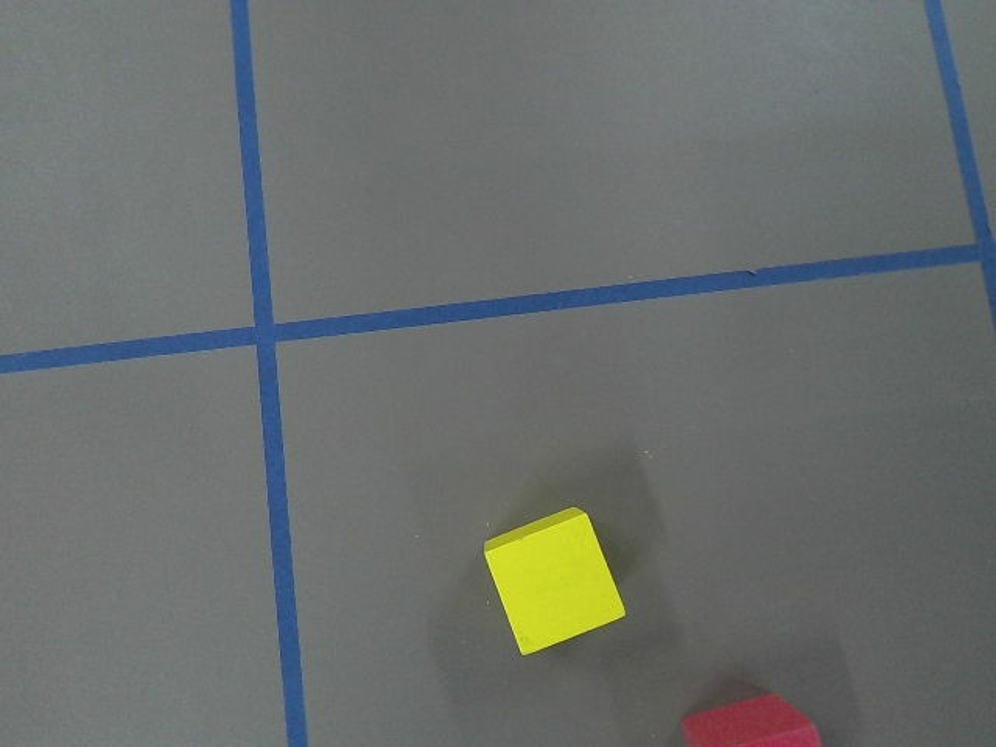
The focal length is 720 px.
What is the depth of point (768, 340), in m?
0.390
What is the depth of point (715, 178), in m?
0.400
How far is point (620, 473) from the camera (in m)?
0.382
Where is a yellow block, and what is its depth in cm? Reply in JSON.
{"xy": [557, 592], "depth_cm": 32.7}
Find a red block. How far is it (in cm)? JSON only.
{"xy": [758, 722], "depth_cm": 34.3}
